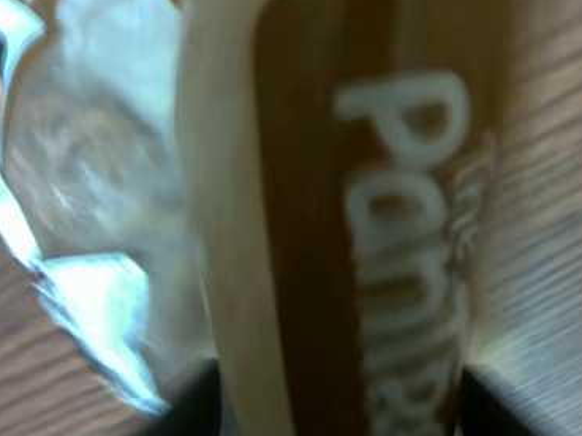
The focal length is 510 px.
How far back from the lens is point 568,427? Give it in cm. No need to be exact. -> Approx. 20 cm.
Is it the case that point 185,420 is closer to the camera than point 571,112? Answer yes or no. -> Yes.
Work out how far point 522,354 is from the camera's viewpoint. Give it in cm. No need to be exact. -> Approx. 19 cm.
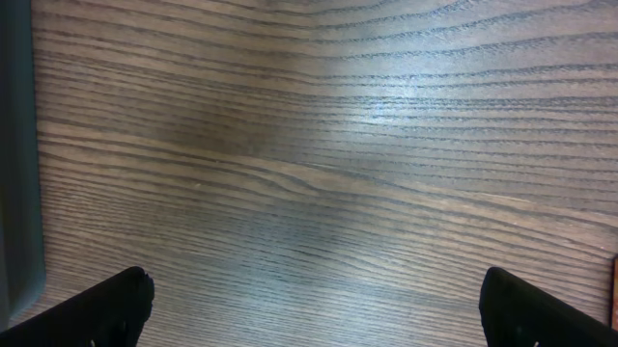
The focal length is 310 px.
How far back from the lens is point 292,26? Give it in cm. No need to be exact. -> Approx. 17 cm.
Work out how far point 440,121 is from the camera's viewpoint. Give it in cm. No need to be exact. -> Approx. 18 cm.
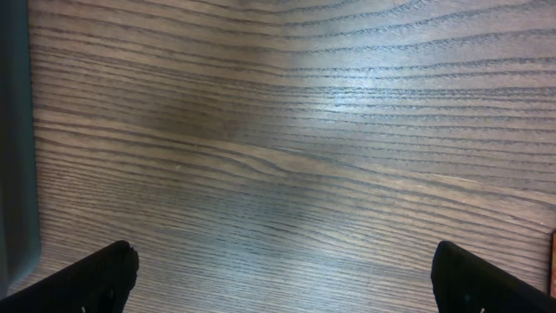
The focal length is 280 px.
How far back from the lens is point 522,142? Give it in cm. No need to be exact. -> Approx. 18 cm.
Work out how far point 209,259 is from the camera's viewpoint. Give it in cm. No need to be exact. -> Approx. 21 cm.
